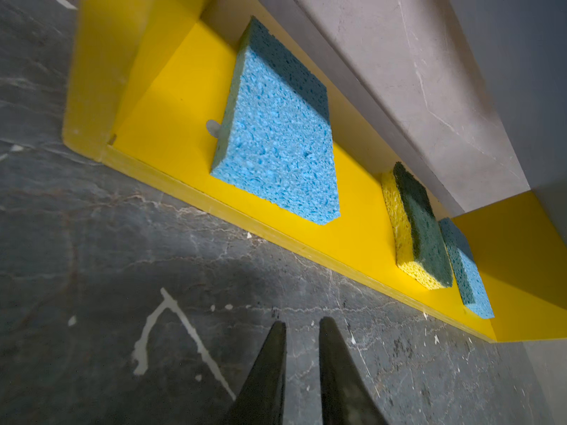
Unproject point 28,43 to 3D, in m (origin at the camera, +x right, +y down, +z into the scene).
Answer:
(-0.096, -0.060, 0.097)

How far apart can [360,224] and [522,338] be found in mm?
326

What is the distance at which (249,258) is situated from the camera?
0.411 feet

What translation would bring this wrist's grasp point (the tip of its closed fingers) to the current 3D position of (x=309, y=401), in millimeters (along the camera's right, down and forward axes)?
(5, 39, 21)

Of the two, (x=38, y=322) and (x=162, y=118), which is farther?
(x=162, y=118)

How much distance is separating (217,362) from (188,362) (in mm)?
11

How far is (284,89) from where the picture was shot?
15.0 cm

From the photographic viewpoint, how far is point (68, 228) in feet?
0.28

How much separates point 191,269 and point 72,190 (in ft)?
0.16

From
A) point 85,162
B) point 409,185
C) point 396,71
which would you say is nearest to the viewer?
point 85,162

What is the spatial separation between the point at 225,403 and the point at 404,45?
47.1cm

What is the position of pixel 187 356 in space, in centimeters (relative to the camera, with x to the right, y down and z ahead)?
(-3.5, 5.0, 9.4)

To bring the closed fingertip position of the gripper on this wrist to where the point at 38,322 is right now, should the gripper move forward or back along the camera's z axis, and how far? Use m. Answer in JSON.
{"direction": "back", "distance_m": 0.022}

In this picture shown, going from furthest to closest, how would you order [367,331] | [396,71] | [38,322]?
[396,71]
[367,331]
[38,322]

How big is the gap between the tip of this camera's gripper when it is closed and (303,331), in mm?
36

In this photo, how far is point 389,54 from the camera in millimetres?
373

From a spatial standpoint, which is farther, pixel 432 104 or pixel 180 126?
pixel 432 104

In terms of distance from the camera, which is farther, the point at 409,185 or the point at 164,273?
the point at 409,185

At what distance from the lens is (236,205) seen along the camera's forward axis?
11.8 cm

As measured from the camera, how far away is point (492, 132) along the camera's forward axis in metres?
0.46

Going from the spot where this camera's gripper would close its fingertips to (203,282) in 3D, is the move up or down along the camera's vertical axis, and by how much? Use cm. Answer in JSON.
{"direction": "up", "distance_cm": 1.9}

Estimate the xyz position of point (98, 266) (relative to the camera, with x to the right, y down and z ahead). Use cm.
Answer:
(-6.2, 1.7, 8.7)

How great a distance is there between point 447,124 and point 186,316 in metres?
0.56

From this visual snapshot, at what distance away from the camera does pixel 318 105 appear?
0.17 meters

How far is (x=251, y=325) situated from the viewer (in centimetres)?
11.3

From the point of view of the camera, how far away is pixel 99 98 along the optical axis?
2.96 inches

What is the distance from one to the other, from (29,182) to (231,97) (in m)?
0.09
